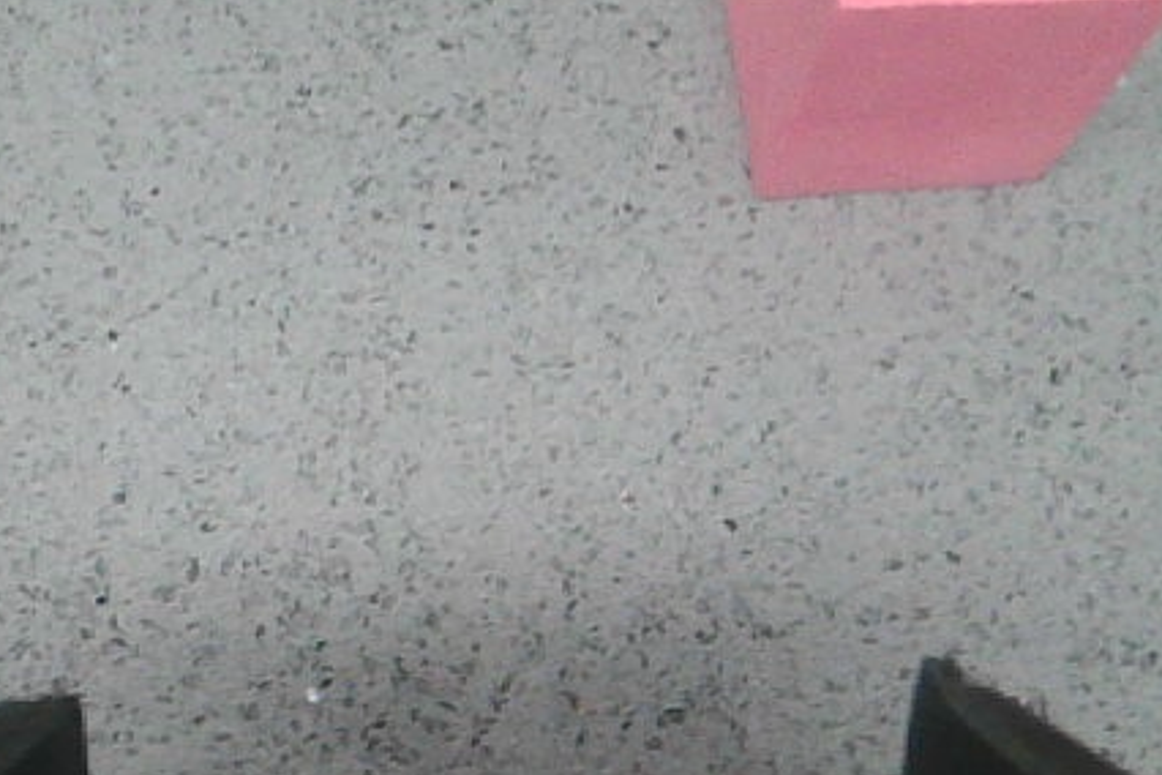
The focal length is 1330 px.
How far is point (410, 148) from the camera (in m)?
0.274
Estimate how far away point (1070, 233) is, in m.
0.273
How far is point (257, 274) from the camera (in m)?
0.262
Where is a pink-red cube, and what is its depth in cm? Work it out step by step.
Pixel: (934, 25)
Opposite edges: (732, 35), (1152, 35)
Size in pixels = 1152 - 732 = 420 px
Actual size ≈ 7.8 cm
Depth = focal length · actual size / size in pixels = 1330 · 7.8 / 420 = 24.7 cm
